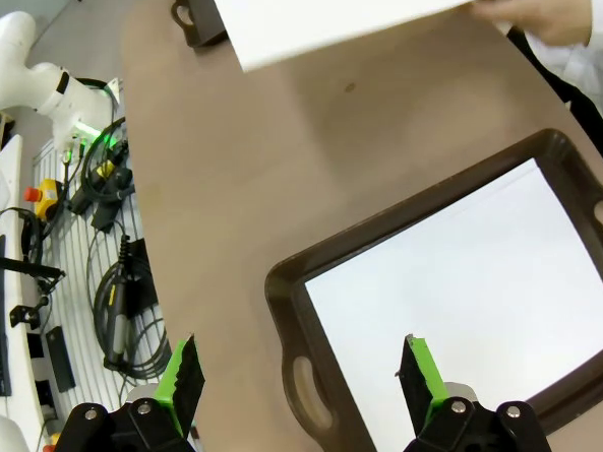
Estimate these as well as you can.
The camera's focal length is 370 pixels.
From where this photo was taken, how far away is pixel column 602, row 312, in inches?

Estimated at 11.5 inches.

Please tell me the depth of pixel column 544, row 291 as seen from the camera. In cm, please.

Looks like 32.5 centimeters.

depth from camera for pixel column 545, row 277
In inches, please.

Approximately 12.9 inches.

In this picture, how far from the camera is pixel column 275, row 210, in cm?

Looks like 45.2 centimeters.

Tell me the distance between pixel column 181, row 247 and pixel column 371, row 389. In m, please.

It comes to 0.306 meters.

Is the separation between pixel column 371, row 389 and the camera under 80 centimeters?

yep

